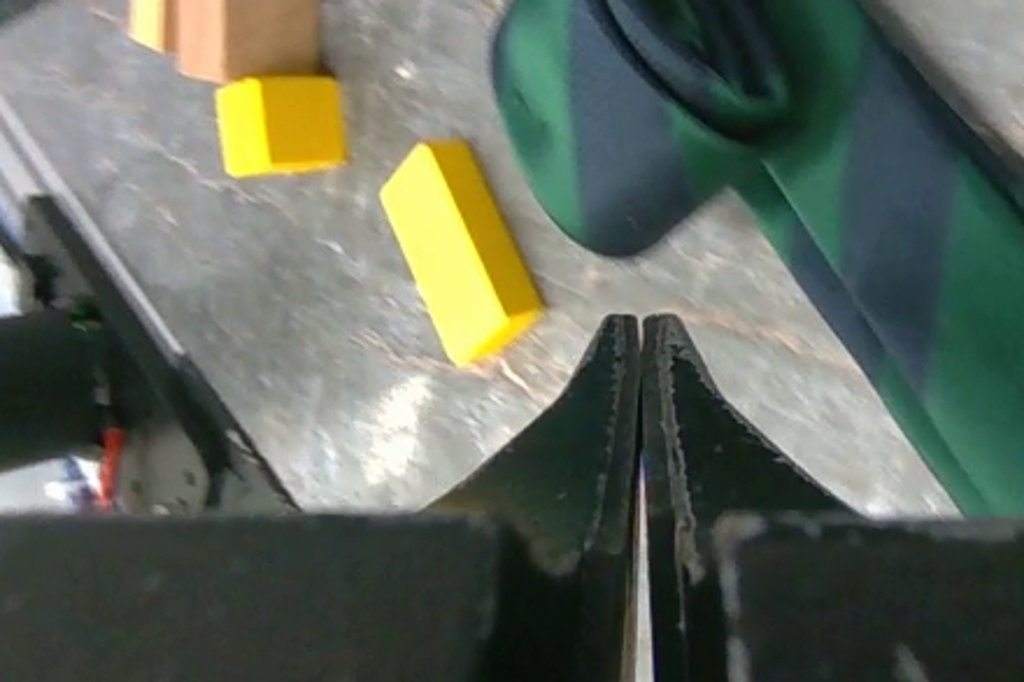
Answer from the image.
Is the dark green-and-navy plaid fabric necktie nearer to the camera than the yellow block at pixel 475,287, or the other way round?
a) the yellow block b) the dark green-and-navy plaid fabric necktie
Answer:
b)
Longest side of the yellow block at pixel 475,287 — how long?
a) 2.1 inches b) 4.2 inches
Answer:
a)
